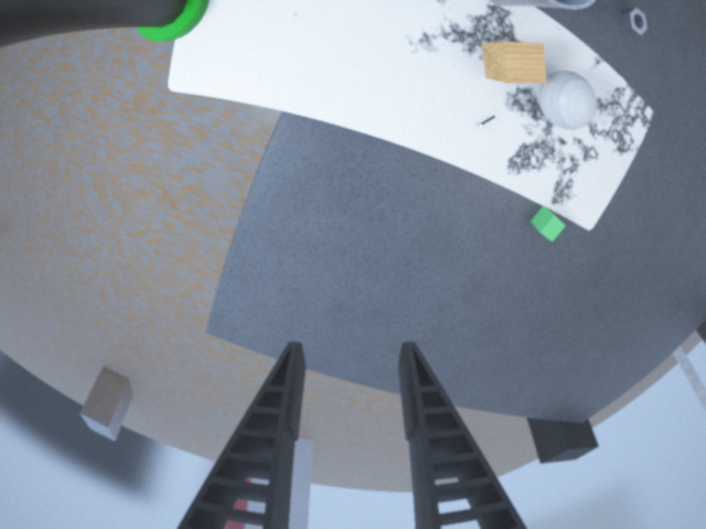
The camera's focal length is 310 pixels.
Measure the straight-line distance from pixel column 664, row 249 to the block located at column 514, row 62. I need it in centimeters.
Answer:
52.9 cm
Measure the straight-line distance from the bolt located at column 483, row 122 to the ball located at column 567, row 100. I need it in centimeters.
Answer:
9.8 cm
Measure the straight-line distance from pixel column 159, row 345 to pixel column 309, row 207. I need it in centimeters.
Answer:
184.7 cm
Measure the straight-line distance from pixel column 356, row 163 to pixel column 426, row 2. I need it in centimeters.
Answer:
19.5 cm
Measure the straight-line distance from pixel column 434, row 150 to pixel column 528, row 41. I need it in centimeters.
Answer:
17.4 cm
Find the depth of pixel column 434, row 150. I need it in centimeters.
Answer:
32.3 cm
